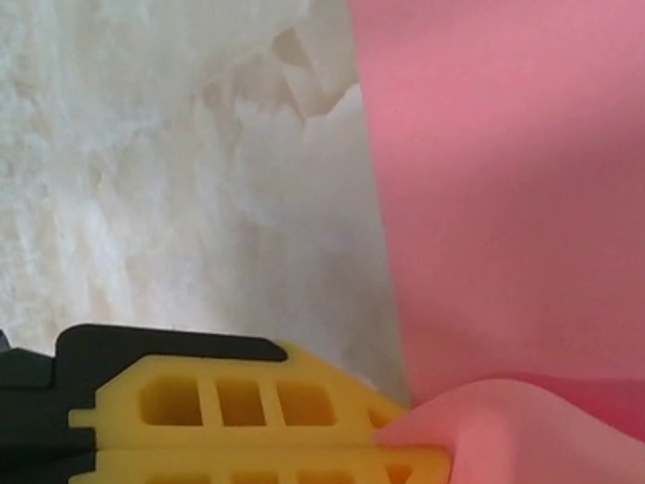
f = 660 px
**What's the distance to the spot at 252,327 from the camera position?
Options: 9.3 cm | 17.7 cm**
17.7 cm

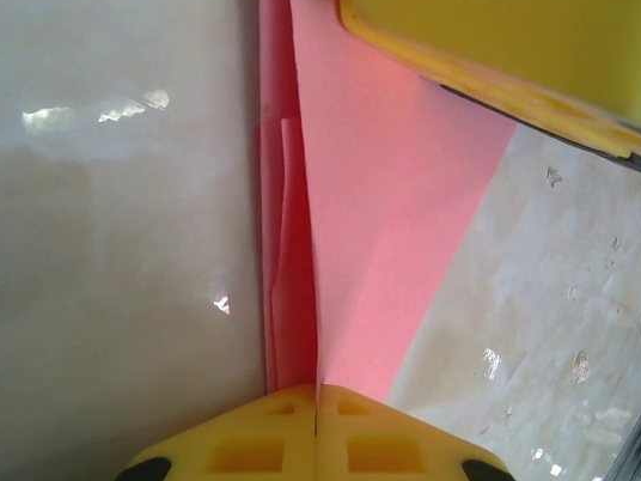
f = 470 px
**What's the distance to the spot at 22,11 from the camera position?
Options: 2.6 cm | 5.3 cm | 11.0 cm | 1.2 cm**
5.3 cm

